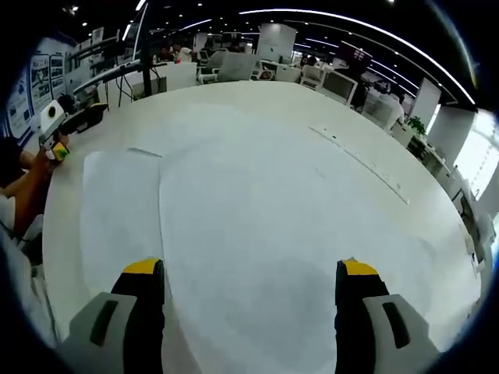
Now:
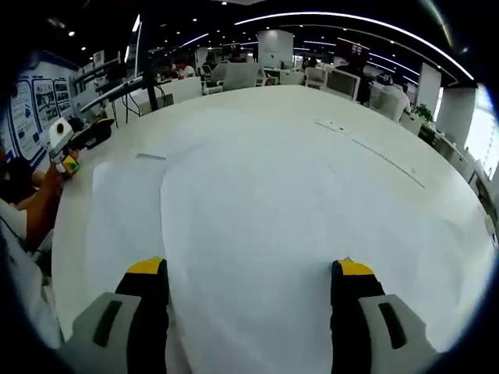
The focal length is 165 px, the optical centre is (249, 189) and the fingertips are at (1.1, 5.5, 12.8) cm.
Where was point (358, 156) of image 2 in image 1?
[348, 168]
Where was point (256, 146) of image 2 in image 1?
[250, 149]
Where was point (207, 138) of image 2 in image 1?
[202, 134]
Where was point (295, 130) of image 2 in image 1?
[289, 134]
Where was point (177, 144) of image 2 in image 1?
[170, 138]
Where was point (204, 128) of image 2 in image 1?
[199, 123]
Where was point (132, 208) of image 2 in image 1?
[125, 204]
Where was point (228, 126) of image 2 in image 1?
[223, 123]
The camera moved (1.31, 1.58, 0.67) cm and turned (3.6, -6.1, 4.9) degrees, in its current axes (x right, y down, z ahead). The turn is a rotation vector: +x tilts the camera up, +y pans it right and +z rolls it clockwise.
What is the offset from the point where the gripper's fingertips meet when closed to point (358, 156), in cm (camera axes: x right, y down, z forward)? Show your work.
In image 1: (348, 168)
Lens distortion: too large to triangulate
Depth ≈ 23.4 cm
Right of the camera ≈ 18.6 cm
Down from the camera ≈ -5.7 cm
From the fingertips = (right, down, depth) − fingertips = (18.6, -5.7, 23.4) − (1.1, 5.5, 12.8) = (17.5, -11.2, 10.6) cm
Between the fingers? no
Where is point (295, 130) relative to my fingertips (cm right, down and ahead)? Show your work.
In image 1: (289, 134)
Lens distortion: small
Corrected for the turn = (289, 134) rotated by (-3.6, 6.1, -4.9) degrees = (303, 140)
Shift in y = 140 − 130 = 10 px
Pixels from centre = 140 − 189 = -49 px
Depth = (focal length × move down − pixels from centre × move ahead) / shift = (165 × 1.58 − (-49) × 0.67) / 10 = (260.7 − (-32.83)) / 10 = 293.53 / 10 = 29.4 cm
Right of the camera ≈ 8.9 cm
Down from the camera ≈ -11.3 cm
From the fingertips = (right, down, depth) − fingertips = (8.9, -11.3, 29.4) − (1.1, 5.5, 12.8) = (7.8, -16.8, 16.6) cm
Between the fingers? no
